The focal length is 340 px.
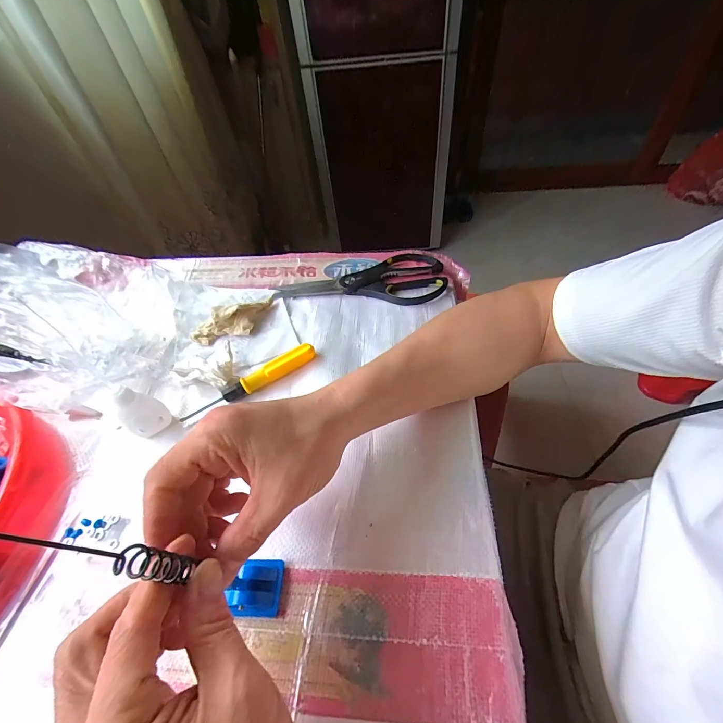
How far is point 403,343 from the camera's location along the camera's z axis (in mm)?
285

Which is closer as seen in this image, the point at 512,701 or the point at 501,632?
the point at 512,701

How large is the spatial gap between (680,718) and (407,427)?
244mm

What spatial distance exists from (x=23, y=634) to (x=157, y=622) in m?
0.189

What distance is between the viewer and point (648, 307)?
235 millimetres

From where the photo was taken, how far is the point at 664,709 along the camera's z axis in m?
0.211

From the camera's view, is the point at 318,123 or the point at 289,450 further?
the point at 318,123

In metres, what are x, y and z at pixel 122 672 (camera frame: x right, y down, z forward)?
(-0.092, 0.120, 0.131)

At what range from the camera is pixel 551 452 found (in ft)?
2.060

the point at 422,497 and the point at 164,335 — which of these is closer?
the point at 422,497

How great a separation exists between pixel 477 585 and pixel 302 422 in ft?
0.532

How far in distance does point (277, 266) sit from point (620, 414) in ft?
2.045

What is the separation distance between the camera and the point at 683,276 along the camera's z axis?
22.1 cm

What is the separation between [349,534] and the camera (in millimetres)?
258

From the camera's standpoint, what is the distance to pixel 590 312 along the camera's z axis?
26.7cm

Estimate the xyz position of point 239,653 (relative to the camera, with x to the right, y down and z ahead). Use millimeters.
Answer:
(-54, 129, 150)

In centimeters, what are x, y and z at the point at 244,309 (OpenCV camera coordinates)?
(-13.8, -6.1, 41.0)

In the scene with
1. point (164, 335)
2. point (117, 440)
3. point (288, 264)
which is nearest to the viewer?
point (117, 440)

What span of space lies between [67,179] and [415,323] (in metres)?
1.094

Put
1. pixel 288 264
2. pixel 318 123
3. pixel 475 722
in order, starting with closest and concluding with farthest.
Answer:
pixel 475 722 → pixel 288 264 → pixel 318 123

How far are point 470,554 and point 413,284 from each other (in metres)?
0.306

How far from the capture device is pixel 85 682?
0.140m

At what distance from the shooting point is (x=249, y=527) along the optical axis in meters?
0.188
